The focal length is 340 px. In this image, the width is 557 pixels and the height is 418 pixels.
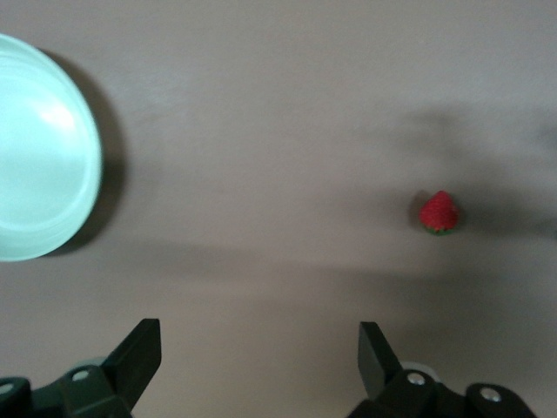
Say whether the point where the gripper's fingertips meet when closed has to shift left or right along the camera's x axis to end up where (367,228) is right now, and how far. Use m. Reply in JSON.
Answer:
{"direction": "right", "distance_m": 0.090}

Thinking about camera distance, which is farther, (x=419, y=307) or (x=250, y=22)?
(x=419, y=307)

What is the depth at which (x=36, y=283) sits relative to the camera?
34.0 centimetres

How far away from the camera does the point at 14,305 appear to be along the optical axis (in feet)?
1.137

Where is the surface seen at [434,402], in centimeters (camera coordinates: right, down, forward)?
(4.4, 5.5, 9.7)

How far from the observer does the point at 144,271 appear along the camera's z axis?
0.331m

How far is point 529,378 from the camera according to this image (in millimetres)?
329

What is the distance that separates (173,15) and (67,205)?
0.200 meters

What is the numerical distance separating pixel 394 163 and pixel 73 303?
1.131 feet

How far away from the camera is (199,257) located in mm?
326

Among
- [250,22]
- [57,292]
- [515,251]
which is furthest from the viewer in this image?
[57,292]

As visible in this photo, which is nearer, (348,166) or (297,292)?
(348,166)

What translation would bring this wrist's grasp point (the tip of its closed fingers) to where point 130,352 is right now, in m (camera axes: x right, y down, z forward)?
(-0.044, -0.012, -0.043)

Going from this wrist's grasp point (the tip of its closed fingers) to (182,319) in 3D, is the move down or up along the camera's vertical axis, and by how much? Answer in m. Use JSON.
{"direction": "down", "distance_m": 0.045}

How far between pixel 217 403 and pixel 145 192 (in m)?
0.231

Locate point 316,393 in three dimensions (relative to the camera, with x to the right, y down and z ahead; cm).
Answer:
(3.6, 18.6, 34.5)

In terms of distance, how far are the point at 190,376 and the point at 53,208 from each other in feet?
0.708

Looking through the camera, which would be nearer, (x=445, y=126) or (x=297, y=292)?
(x=445, y=126)

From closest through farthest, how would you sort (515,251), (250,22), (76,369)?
(76,369) → (250,22) → (515,251)

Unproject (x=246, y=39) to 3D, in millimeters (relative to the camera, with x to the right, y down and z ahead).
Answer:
(-30, -149, 289)

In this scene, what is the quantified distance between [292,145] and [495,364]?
29.1 centimetres

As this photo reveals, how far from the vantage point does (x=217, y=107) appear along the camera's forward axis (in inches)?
11.82

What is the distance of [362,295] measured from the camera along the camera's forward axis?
324mm

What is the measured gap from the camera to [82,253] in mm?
331

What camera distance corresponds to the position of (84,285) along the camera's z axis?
0.338 meters

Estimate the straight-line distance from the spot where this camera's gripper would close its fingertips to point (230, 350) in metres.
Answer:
0.198

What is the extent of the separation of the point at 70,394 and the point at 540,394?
41.4cm
